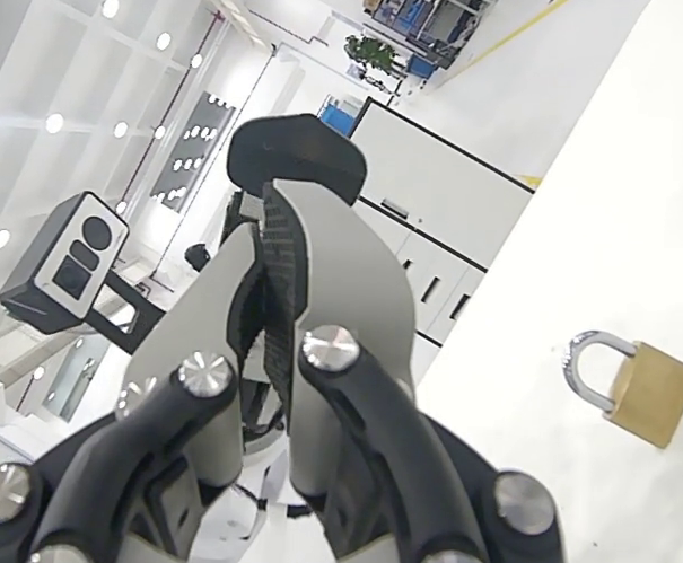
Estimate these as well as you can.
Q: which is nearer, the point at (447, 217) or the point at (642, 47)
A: That's the point at (642, 47).
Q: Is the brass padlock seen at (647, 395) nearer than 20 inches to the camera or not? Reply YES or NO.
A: YES.
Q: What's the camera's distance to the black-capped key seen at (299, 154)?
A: It's about 9.2 inches away.
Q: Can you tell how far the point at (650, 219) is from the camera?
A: I'd estimate 16.3 inches.
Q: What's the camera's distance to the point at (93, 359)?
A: Roughly 239.2 inches.
